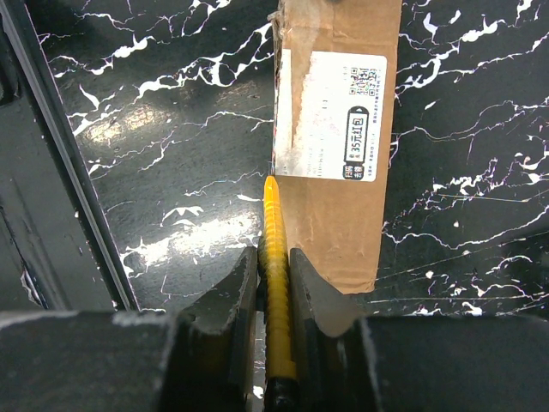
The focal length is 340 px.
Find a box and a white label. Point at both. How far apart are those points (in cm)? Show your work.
Box: pixel (334, 45), depth: about 20.0 cm
White label: pixel (336, 139), depth: about 20.6 cm
Gap in the image plane: about 5.6 cm
Depth gap = 20.6 - 20.0 = 0.6 cm
Total distance = sqrt(gap in the image plane^2 + depth gap^2) = sqrt(5.6^2 + 0.6^2) = 5.6 cm
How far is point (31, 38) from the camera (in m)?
0.271
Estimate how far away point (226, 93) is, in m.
0.274
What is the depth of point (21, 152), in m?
0.283
